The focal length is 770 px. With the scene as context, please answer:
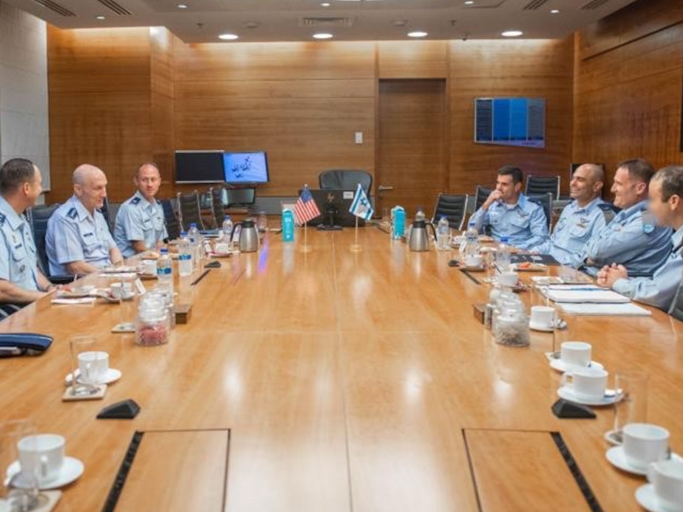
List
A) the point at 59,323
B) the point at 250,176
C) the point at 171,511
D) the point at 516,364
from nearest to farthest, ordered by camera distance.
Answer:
the point at 171,511 → the point at 516,364 → the point at 59,323 → the point at 250,176

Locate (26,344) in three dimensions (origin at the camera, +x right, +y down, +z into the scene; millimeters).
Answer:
(-965, 272, 2324)

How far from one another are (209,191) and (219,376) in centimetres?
651

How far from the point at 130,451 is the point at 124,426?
0.49 ft

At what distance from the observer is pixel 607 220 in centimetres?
539

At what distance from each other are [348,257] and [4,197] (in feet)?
6.62

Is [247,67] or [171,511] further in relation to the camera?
[247,67]

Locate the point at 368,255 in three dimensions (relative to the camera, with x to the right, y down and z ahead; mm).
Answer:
(165, -3, 4856)

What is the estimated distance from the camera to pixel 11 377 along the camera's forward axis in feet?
6.94

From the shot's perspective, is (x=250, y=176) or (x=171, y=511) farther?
(x=250, y=176)

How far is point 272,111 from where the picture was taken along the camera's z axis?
33.5 feet

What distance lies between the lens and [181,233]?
20.4 feet

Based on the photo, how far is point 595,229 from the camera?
5307 millimetres

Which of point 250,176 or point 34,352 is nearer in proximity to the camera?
point 34,352

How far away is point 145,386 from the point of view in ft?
6.70

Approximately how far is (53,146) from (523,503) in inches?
353

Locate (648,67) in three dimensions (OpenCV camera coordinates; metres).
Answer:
(3.08, -1.90, 7.80)

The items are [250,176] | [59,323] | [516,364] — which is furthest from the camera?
[250,176]

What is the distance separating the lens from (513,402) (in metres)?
1.93

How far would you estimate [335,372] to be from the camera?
220cm

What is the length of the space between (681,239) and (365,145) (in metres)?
6.89

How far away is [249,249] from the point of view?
16.4 ft

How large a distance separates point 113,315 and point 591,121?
7.85 metres
